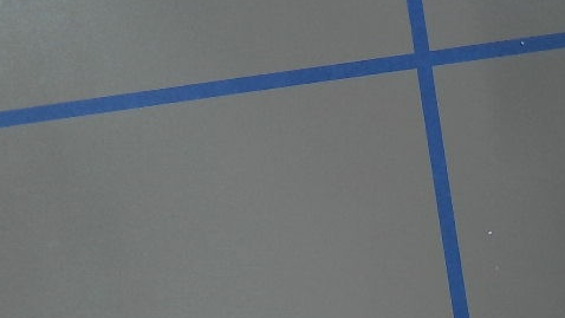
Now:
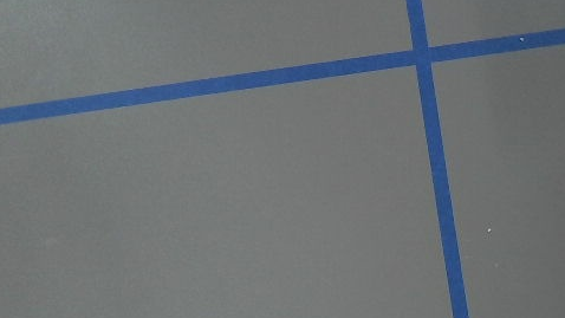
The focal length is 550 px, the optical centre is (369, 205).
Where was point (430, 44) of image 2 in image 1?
[432, 47]
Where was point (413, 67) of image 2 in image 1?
[414, 71]
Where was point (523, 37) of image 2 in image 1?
[523, 40]
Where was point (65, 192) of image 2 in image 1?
[68, 194]
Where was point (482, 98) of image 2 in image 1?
[483, 101]
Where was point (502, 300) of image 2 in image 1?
[503, 303]
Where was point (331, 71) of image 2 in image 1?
[333, 74]
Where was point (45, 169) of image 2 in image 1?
[48, 171]
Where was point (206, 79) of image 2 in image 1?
[208, 82]
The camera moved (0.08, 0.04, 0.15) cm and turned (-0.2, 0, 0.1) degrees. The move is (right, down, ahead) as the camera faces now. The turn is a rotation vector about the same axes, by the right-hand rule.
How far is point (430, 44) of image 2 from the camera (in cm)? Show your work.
Match in image 1: (432, 47)
Lens distortion: small
With the camera's turn undone = (432, 47) rotated by (0.2, 0, -0.1) degrees = (432, 45)
Parallax in x = 432 - 430 = 2 px, too small to triangulate
Depth by eye ≈ 35.6 cm
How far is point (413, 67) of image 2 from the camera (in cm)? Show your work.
Match in image 1: (414, 71)
Lens distortion: small
With the camera's turn undone = (414, 71) rotated by (0.2, 0, -0.1) degrees = (414, 69)
Parallax in y = 69 - 67 = 2 px, too small to triangulate
Depth by eye ≈ 35.6 cm
